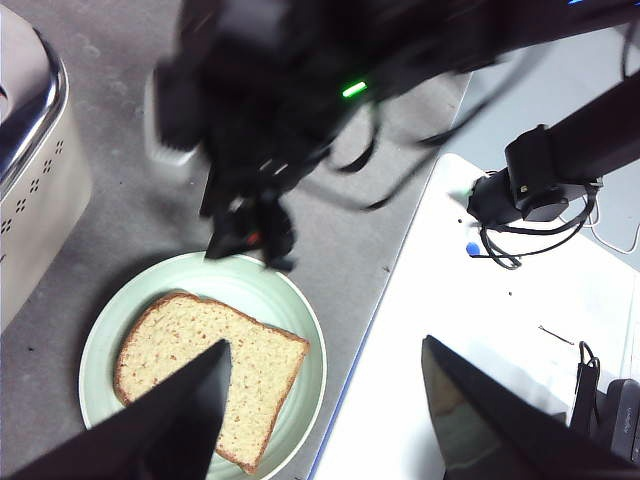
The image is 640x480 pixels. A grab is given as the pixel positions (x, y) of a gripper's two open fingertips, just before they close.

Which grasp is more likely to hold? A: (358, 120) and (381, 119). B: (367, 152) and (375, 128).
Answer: A

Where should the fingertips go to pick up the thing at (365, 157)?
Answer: [[360, 136], [382, 145]]

